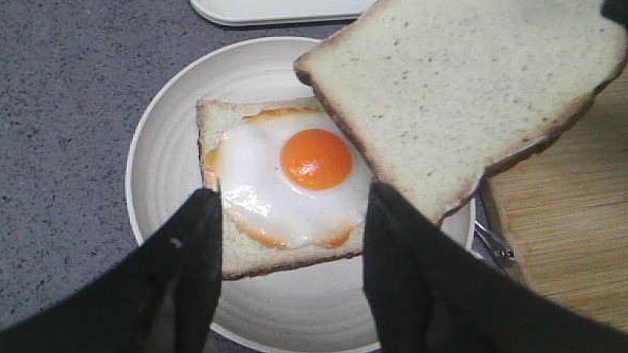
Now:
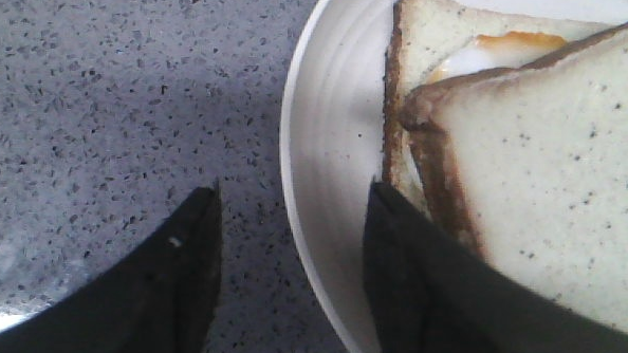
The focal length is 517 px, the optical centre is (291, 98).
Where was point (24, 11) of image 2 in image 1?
out of view
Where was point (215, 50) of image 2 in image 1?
[88, 166]
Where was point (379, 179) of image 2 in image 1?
hidden
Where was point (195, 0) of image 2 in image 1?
[71, 140]
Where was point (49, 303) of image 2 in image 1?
out of view
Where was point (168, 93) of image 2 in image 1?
[60, 198]
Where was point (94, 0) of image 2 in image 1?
[4, 154]
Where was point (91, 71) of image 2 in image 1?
[6, 197]
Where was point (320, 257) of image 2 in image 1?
hidden
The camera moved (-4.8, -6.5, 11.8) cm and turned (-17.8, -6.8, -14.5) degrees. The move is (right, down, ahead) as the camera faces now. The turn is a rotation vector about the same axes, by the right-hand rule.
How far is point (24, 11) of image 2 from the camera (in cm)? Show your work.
Match in image 1: out of view, so can't triangulate
Estimated depth ≈ 18.8 cm
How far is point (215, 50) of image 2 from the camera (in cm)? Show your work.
Match in image 1: (88, 166)
Lens distortion: small
With the camera's turn undone = (88, 166) rotated by (17.8, 6.8, 14.5) degrees = (162, -39)
Disparity in y = -39 - 50 = -89 px
Pixels from centre = -39 - 98 = -137 px
Depth = (focal length * move down - pixels from centre * move ahead) / disparity = (517 * (-6.5) - (-137) * 11.8) / (-89) = (-3360.5 - (-1616.6)) / (-89) = -1743.9 / (-89) = 19.6 cm
